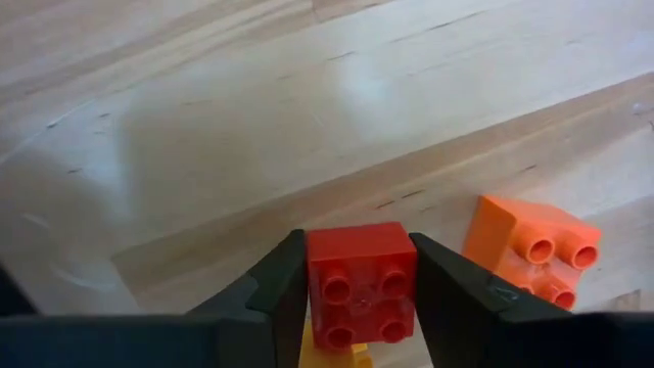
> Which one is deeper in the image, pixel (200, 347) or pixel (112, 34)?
pixel (112, 34)
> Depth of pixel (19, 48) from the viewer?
roughly 8.4cm
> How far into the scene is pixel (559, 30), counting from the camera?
roughly 9.7cm
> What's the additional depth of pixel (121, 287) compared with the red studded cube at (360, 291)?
roughly 2.2cm
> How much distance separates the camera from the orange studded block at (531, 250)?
roughly 10.2cm
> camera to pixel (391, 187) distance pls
roughly 10.9cm
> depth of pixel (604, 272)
roughly 13.3cm
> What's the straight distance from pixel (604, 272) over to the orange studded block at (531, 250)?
roughly 5.9cm
